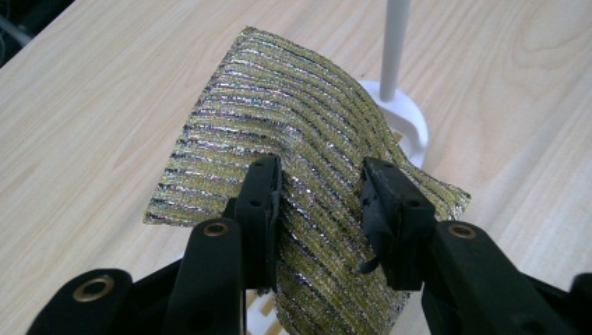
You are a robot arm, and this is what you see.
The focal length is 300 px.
| shiny cloth position in the image | <279, 110> |
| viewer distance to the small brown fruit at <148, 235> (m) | no small brown fruit in view |
| distance from the spot at <224, 84> to the spot at <330, 71> (m) | 0.043 |
